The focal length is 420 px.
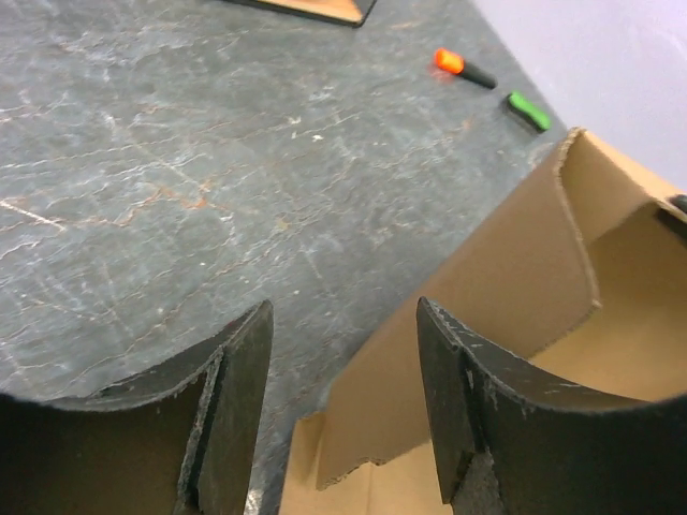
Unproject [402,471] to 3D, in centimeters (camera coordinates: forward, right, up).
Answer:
(25.4, 3.2, -12.9)

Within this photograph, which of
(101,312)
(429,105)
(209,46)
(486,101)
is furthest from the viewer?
(486,101)

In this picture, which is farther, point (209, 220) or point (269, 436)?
point (209, 220)

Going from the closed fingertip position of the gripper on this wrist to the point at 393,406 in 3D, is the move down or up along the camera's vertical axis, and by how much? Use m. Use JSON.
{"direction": "down", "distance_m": 0.048}

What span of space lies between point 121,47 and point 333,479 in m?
0.331

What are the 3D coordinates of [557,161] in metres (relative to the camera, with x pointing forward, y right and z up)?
(0.169, 0.084, 0.039)

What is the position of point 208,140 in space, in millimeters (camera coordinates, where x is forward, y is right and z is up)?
(309, -104, 88)

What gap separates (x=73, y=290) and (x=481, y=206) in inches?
14.45

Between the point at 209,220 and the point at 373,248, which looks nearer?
the point at 209,220

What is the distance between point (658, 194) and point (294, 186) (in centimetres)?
23.4

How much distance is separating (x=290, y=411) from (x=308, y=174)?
186 mm

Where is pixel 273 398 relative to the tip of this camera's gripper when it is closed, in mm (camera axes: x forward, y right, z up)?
(91, -42, -61)

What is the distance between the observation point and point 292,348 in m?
0.261

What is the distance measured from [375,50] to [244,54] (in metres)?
0.182

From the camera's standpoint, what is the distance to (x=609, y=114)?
657mm

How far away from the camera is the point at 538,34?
714mm

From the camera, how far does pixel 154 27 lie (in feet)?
1.111

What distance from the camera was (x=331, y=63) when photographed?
0.437 meters

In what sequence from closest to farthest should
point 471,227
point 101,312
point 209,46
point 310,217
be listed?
point 101,312 < point 310,217 < point 209,46 < point 471,227

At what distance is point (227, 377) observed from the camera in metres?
0.093

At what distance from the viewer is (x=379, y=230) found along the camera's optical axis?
1.147ft

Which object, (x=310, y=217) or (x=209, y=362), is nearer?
(x=209, y=362)

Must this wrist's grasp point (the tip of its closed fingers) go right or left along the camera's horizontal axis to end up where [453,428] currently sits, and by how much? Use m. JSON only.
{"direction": "right", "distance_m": 0.026}

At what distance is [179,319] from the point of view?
0.237m

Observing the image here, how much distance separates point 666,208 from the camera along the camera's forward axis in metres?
0.173

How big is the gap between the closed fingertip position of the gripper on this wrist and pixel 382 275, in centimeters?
18.1

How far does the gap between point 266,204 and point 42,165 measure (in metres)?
0.136
